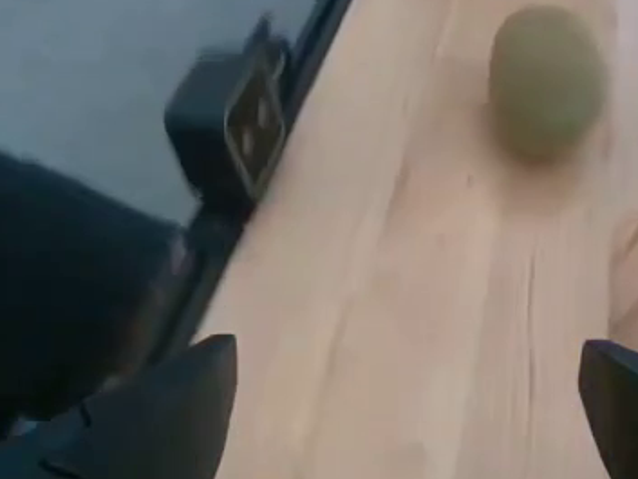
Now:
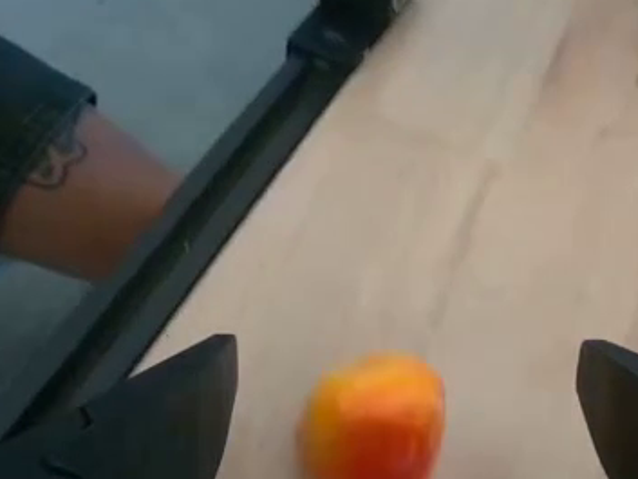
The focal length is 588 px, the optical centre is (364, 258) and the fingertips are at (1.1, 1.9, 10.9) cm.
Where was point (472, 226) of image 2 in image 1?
[337, 353]
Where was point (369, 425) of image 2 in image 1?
out of view
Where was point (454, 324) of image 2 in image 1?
[327, 435]
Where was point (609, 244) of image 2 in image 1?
[447, 337]
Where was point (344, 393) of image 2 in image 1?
out of view
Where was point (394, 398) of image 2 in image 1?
out of view
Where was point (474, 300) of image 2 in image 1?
[342, 410]
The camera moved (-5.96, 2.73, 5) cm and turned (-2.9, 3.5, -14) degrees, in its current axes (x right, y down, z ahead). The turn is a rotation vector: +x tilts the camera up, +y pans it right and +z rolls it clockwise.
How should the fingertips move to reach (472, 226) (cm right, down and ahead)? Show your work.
Same point in image 1: (337, 353)
Lens distortion: small
Without the rotation = (337, 353) rotated by (2.9, -3.5, 14) degrees = (283, 310)
Disparity in x = 283 - 472 = -189 px
Pixels from centre = 283 - 364 = -81 px
Depth = (focal length * move right - pixels from centre * move ahead) / disparity = (588 * (-5.96) - (-81) * 5) / (-189) = (-3504.48 - (-405)) / (-189) = -3099.48 / (-189) = 16.4 cm
Right of the camera = (x - centre x) * depth / focal length = (472 - 364) * 16.4 / 588 = 3.0 cm
Down from the camera = (y - centre y) * depth / focal length = (226 - 258) * 16.4 / 588 = -0.9 cm
From the fingertips = (right, down, depth) - fingertips = (3.0, -0.9, 16.4) - (1.1, 1.9, 10.9) = (1.9, -2.8, 5.5) cm
Between the fingers? no
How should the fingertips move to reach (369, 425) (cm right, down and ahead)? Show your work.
Same point in image 1: out of view, so can't triangulate
Estimated depth: about 10.2 cm
Right of the camera = (x - centre x) * depth / focal length = (369 - 364) * 10.2 / 588 = 0.1 cm
Down from the camera = (y - centre y) * depth / focal length = (425 - 258) * 10.2 / 588 = 2.9 cm
From the fingertips = (right, down, depth) - fingertips = (0.1, 2.9, 10.2) - (1.1, 1.9, 10.9) = (-1.0, 1.0, -0.7) cm
Between the fingers? yes
